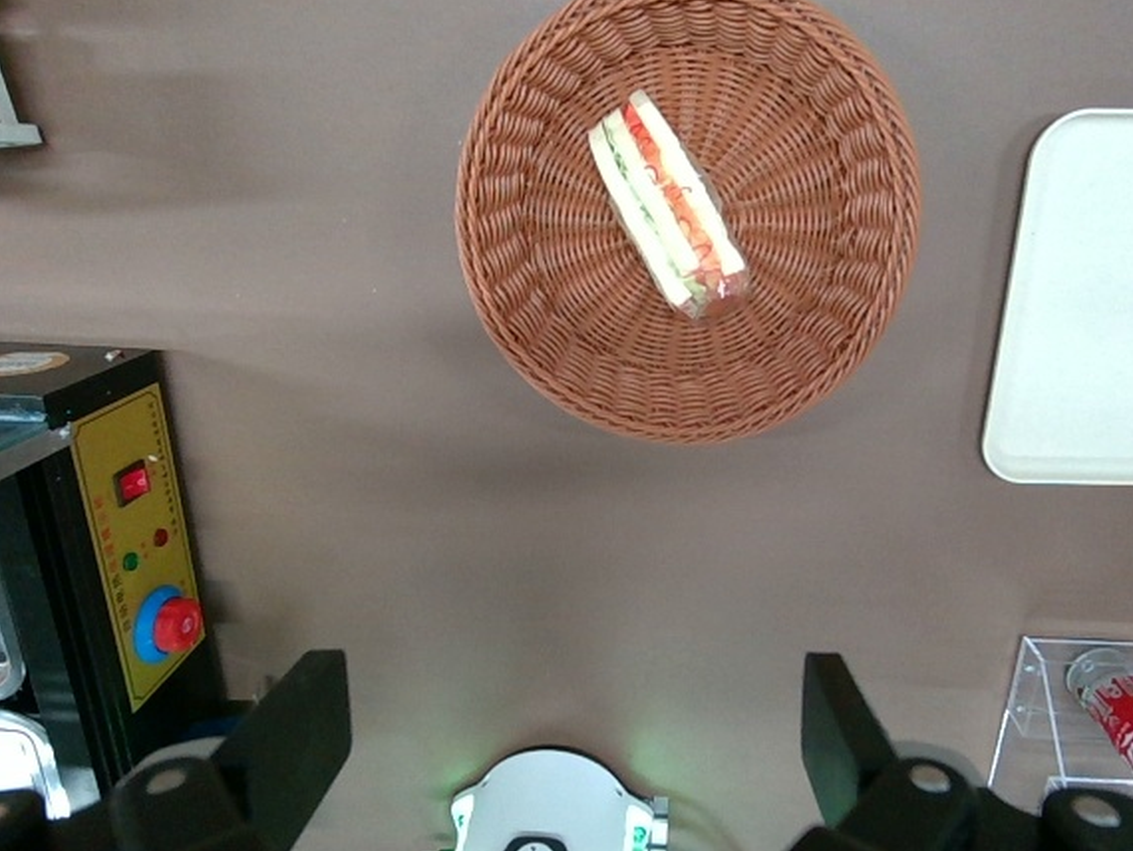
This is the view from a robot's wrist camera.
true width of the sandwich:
52 mm
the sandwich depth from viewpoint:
443 mm
